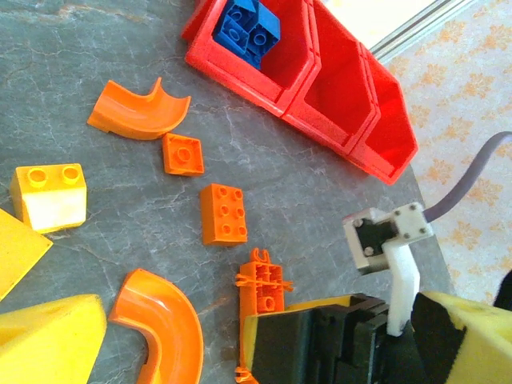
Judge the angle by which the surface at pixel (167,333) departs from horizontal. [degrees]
5°
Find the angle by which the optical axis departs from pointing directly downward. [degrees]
48°
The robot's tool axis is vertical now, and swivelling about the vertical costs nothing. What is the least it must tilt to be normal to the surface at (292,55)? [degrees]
89°
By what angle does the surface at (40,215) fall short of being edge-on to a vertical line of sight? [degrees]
42°
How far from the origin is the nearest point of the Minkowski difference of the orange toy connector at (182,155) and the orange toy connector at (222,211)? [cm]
1.1 cm
